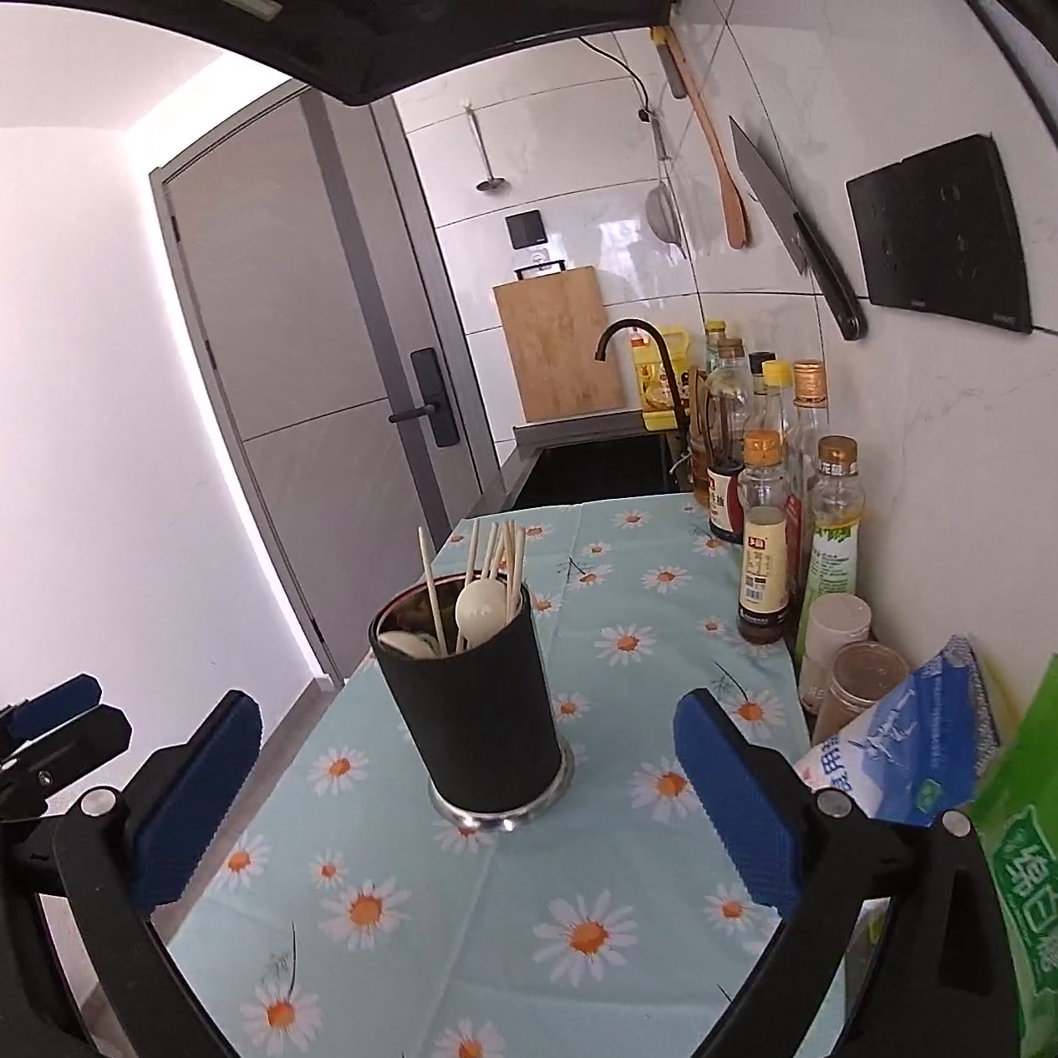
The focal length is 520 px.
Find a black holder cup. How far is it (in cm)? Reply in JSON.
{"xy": [476, 710], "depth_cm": 30.4}
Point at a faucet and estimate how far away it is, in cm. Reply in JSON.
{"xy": [629, 322], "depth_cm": 95.1}
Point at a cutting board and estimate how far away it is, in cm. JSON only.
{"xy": [555, 322], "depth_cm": 114.8}
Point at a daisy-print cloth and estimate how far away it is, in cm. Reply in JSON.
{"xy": [365, 941], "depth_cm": 27.5}
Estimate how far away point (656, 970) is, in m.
0.211
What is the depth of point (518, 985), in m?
0.227
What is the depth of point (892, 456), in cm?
27.4
